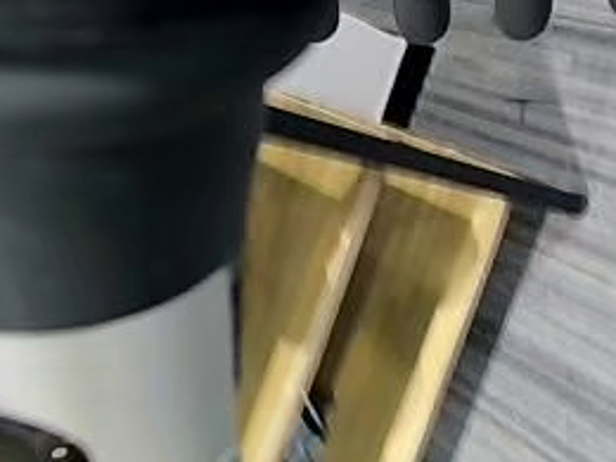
Input: Camera distance of point 418,95? Answer in m.
Output: Roughly 0.915 m
Input: Depth reading at point 434,91? Answer in m.
Output: Roughly 0.895 m
Input: Depth reading at point 520,164? Answer in m.
Output: Roughly 0.795 m
